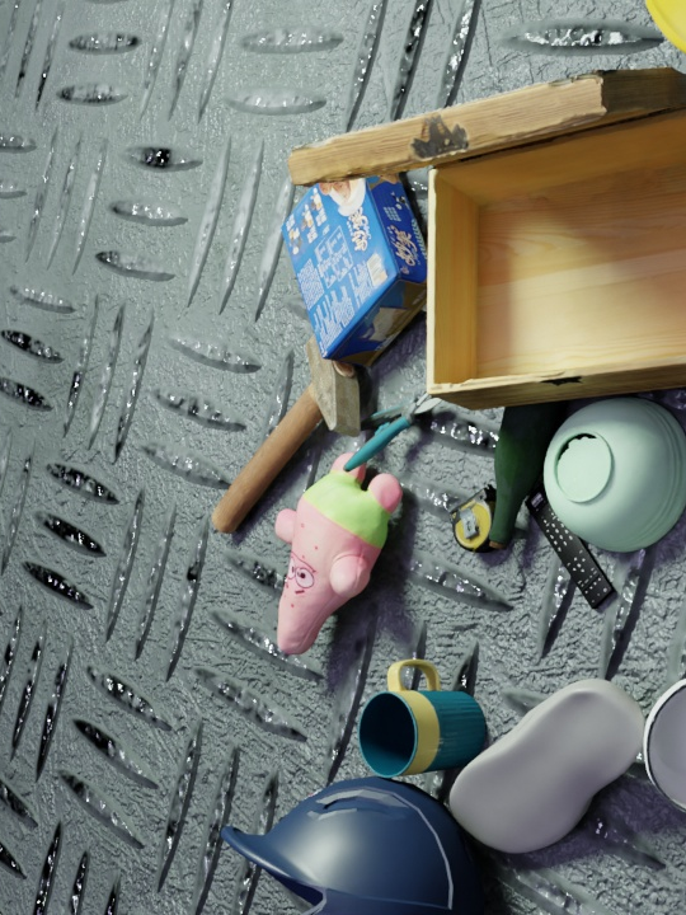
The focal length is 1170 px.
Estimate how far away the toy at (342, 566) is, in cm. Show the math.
Edges: (363, 466), (284, 654)
Actual size parallel to the image plane: about 22.9 cm
Size in the image = sqrt((363 - 284)^2 + (654 - 466)^2) = 204 px
Distance = focal length * actual size / size in the image = 1170 * 22.9 / 204 = 131.3 cm
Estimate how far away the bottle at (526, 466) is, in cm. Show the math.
Edges: (543, 403), (494, 547)
Actual size parallel to the image plane: about 15.3 cm
Size in the image = sqrt((543 - 494)^2 + (547 - 403)^2) = 152 px
Distance = focal length * actual size / size in the image = 1170 * 15.3 / 152 = 117.8 cm
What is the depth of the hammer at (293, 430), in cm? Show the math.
Edges: (330, 359), (230, 533)
Actual size parallel to the image plane: about 24.3 cm
Size in the image = sqrt((330 - 230)^2 + (533 - 359)^2) = 201 px
Distance = focal length * actual size / size in the image = 1170 * 24.3 / 201 = 141.4 cm
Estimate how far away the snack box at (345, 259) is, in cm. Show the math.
Edges: (357, 178), (356, 364)
Actual size parallel to the image plane: about 21.5 cm
Size in the image = sqrt((357 - 356)^2 + (364 - 178)^2) = 186 px
Distance = focal length * actual size / size in the image = 1170 * 21.5 / 186 = 135.2 cm
